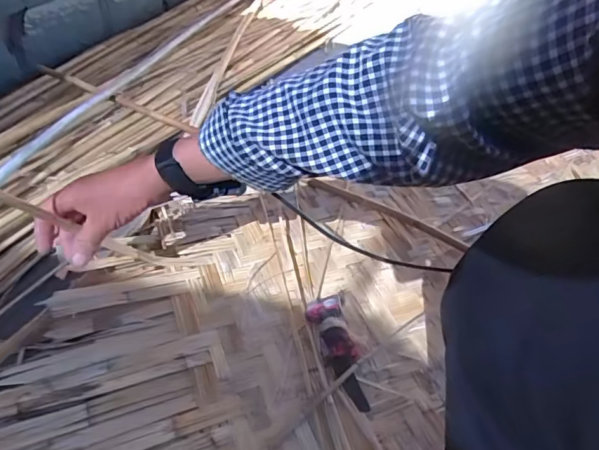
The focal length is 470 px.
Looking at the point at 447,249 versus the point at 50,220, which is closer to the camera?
the point at 50,220

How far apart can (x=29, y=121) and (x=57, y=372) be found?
1.688 ft

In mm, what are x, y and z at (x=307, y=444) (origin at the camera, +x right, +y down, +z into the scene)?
(8, 233, 494)

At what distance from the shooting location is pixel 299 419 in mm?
510

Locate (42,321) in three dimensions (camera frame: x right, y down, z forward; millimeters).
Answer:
(-301, 114, 546)

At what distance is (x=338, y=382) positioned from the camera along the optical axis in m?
0.54

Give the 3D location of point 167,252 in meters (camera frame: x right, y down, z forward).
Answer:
(-0.184, 0.037, 0.646)

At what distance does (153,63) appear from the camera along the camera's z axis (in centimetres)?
101.0

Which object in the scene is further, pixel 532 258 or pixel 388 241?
pixel 388 241

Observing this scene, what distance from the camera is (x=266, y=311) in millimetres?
613

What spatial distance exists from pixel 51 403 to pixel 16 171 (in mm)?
384

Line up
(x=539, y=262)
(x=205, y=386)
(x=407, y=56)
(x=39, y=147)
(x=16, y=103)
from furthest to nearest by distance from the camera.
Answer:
(x=16, y=103)
(x=39, y=147)
(x=205, y=386)
(x=407, y=56)
(x=539, y=262)

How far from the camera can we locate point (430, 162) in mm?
330

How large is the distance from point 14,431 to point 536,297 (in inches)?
19.65

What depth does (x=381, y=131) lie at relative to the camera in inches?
13.84

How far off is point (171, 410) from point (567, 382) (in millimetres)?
411

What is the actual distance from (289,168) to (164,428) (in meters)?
0.30

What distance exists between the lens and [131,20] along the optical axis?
1.26 metres

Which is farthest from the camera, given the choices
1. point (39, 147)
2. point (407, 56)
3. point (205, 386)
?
point (39, 147)

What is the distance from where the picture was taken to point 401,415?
0.54m

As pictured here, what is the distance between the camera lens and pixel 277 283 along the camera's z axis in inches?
25.51

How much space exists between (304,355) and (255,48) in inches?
35.29

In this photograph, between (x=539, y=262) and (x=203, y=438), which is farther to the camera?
(x=203, y=438)
